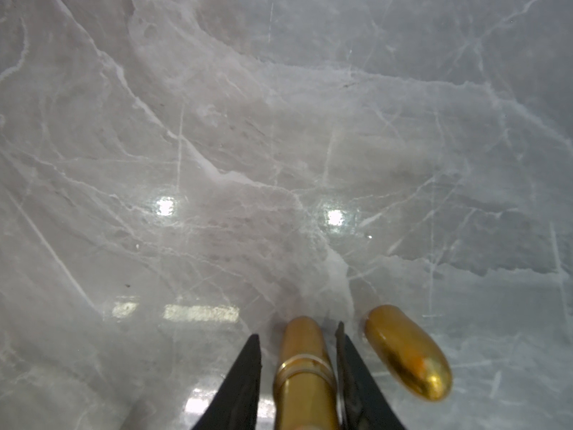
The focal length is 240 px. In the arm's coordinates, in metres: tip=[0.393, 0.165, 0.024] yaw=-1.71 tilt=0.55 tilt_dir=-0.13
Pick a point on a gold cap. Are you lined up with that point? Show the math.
Gold cap: at (412, 356)
Spot straight below the gripper: (300, 347)
Offset right in the picture ≈ 0.036 m
Offset up in the picture ≈ 0.006 m, after correcting for the viewing angle (in raw pixels, the point is below the landing spot)
Picture right, in the arm's axes = (cos(yaw), sin(yaw)) = (cos(-1.71), sin(-1.71)) = (-0.139, -0.990)
Picture up, in the arm's axes = (-sin(yaw), cos(yaw)) = (0.990, -0.139)
Move = offset right × picture right + offset up × picture up = 0.036 × (-0.139, -0.990) + 0.006 × (0.990, -0.139) = (0.001, -0.036) m
New position = tip + move = (0.393, 0.165) + (0.001, -0.036) = (0.394, 0.129) m
Distance to move = √(0.001² + (-0.036)²) = 0.036 m
Lined up (within 0.02 m)? 0.036 ≥ 0.02, so no
